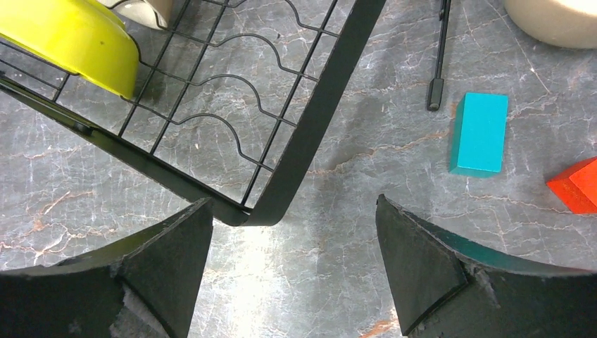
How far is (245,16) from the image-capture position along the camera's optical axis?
276mm

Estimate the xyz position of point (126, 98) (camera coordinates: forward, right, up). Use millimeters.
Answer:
(257, -145, 61)

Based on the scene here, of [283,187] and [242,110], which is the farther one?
[242,110]

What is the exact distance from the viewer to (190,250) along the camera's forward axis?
0.115 meters

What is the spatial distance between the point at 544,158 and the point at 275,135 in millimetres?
189

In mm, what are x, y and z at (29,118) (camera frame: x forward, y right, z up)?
(320, -283, 55)

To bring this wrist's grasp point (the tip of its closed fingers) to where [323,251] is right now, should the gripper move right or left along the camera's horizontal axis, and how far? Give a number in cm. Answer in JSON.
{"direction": "right", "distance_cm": 2.1}

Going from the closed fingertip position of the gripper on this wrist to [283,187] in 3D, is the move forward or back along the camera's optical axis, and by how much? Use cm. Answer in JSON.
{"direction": "forward", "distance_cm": 3.7}

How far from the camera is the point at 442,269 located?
3.18 inches

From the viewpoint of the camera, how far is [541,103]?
206mm

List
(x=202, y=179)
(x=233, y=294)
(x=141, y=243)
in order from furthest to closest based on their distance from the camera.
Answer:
(x=202, y=179), (x=233, y=294), (x=141, y=243)

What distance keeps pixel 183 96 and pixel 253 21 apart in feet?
0.306

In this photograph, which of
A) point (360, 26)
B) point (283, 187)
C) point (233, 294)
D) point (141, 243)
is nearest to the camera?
point (141, 243)

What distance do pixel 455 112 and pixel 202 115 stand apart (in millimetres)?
191

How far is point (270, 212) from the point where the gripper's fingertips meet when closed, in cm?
4.0

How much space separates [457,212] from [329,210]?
0.088m

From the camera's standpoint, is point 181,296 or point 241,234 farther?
point 241,234

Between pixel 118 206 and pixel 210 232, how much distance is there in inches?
6.98

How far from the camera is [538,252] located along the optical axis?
191mm

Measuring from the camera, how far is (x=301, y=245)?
227mm

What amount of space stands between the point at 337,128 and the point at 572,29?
0.483ft

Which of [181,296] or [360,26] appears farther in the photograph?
[360,26]

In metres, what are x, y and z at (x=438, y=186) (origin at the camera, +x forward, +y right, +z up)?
(0.212, 0.099, -0.012)

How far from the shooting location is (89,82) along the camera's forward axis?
0.308m

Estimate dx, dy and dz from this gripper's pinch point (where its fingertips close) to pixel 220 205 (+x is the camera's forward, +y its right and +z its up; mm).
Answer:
(44, -47, -6)

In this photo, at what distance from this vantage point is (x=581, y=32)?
0.549 ft

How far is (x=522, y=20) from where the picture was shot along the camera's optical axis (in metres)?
0.192
